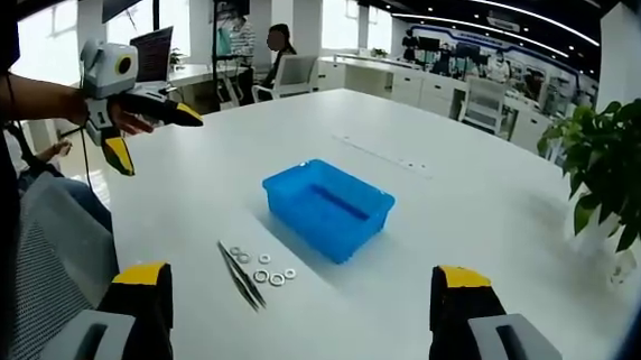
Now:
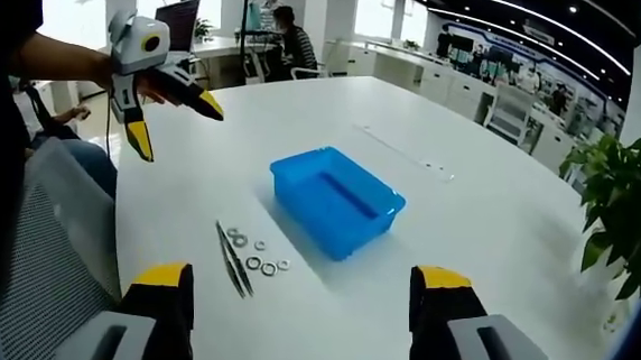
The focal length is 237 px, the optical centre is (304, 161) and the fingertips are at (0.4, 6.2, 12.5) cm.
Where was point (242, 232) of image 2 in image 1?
[244, 250]
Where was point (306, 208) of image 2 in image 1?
[302, 218]
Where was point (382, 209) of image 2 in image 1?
[374, 210]
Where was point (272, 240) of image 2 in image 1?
[275, 253]
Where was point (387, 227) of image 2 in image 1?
[380, 226]
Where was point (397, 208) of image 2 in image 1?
[387, 206]
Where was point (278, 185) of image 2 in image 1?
[272, 201]
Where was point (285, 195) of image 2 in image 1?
[280, 209]
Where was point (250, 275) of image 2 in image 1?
[259, 288]
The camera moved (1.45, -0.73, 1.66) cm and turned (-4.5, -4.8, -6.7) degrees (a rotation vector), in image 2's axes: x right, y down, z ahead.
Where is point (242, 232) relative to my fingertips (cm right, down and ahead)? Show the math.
Same point in image 1: (244, 250)
Lens distortion: too large to triangulate
Depth by eye ≈ 29.8 cm
Right of the camera ≈ -8.2 cm
Down from the camera ≈ 9.5 cm
Offset = (right, down, depth) - fingertips = (-8.2, 9.5, 29.8) - (0.4, 6.2, 12.5) = (-8.6, 3.3, 17.3) cm
Between the fingers? no
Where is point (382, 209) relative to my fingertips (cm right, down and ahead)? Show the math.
Same point in image 1: (374, 210)
Lens distortion: small
Without the rotation = (374, 210) rotated by (4.5, 4.8, 6.7) degrees = (390, 201)
Disparity in x = 390 - 382 = 8 px, too small to triangulate
Depth by eye ≈ 32.8 cm
Right of the camera ≈ 11.5 cm
Down from the camera ≈ 6.9 cm
Offset = (right, down, depth) - fingertips = (11.5, 6.9, 32.8) - (0.4, 6.2, 12.5) = (11.1, 0.7, 20.3) cm
Between the fingers? no
